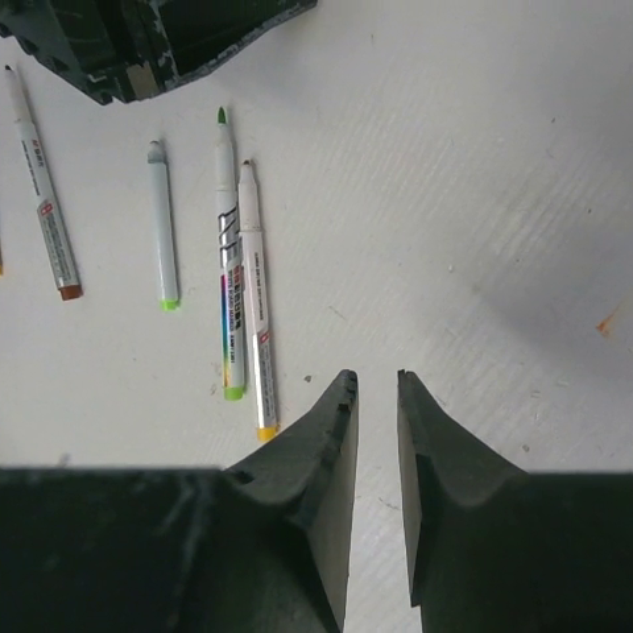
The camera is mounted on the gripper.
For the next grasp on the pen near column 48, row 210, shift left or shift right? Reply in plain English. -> Left.
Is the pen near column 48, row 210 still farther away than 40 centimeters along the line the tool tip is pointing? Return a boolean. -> false
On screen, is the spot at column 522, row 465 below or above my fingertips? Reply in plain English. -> The spot at column 522, row 465 appears below the fingertips in the image.
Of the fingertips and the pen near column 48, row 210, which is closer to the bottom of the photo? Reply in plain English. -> The fingertips are closer to the bottom edge than the pen near column 48, row 210.
